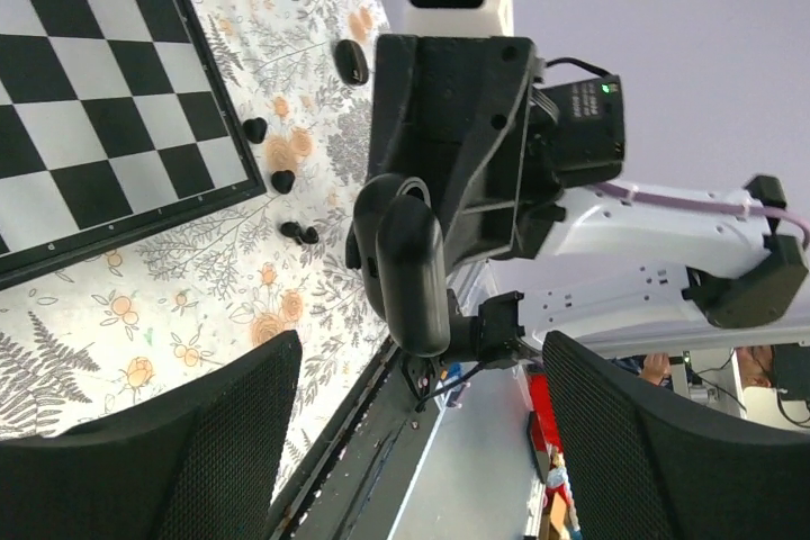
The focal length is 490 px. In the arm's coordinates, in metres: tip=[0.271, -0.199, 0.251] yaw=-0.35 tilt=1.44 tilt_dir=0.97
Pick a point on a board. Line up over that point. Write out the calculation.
Board: at (101, 154)
Spot straight below the gripper: (28, 397)
Offset right in the picture ≈ -0.015 m (measured in the arm's xy plane; from this camera angle, the point appears right of the landing spot)
Offset up in the picture ≈ 0.139 m
Picture right, in the arm's axes = (cos(yaw), sin(yaw)) = (cos(-0.35), sin(-0.35)) = (0.939, -0.343)
Picture up, in the arm's axes = (-sin(yaw), cos(yaw)) = (0.343, 0.939)
Move = offset right * picture right + offset up * picture up = -0.015 * (0.939, -0.343) + 0.139 * (0.343, 0.939) = (0.034, 0.136) m
Goal = tip + move = (0.271, -0.199) + (0.034, 0.136) = (0.305, -0.063) m
Length of the move = sqrt(0.034^2 + 0.136^2) = 0.140 m
Lined up to begin with (within 0.02 m)? 0.140 >= 0.02, so no
